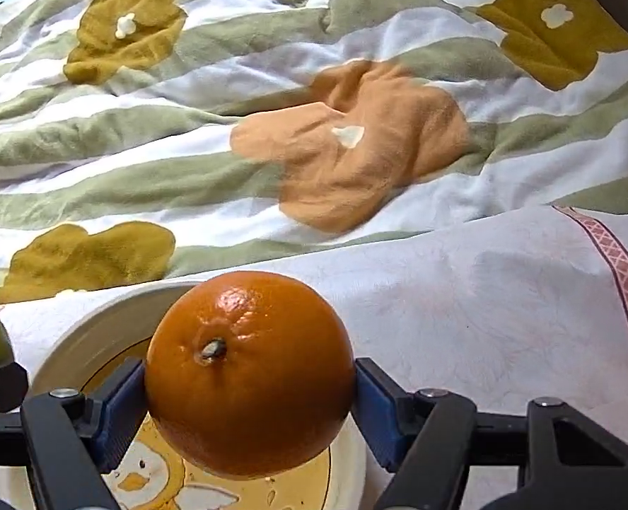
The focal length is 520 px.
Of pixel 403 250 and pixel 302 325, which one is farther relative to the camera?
pixel 403 250

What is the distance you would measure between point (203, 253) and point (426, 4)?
1.559ft

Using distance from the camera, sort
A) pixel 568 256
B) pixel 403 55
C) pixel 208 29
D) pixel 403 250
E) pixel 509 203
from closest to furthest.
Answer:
pixel 568 256 → pixel 403 250 → pixel 509 203 → pixel 403 55 → pixel 208 29

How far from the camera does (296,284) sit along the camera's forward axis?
0.135m

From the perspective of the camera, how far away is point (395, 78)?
25.54 inches

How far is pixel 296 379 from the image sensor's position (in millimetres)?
118

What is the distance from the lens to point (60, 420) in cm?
8.2

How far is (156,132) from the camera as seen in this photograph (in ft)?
2.295

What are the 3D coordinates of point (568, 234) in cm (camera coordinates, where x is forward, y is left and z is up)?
(31.1, -16.4, 1.2)

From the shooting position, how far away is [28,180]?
72.2 centimetres

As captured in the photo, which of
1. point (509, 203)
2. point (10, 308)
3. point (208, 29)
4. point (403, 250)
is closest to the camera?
point (403, 250)

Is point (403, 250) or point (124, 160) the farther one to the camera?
point (124, 160)

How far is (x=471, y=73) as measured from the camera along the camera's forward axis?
0.625m

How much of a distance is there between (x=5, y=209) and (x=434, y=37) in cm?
67.3

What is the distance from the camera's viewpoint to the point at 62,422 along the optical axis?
0.268 feet

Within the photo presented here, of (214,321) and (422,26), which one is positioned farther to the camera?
(422,26)

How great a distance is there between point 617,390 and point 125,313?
286mm

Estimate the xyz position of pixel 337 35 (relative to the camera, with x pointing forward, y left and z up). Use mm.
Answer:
(705, -40, 311)

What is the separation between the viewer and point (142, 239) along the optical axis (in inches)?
23.51

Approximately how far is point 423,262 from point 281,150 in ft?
1.108

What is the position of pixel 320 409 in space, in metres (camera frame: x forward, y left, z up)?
(0.121, -0.002, -0.036)

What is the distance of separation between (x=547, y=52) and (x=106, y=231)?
2.097ft

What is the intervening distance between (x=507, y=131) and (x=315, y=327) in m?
0.543
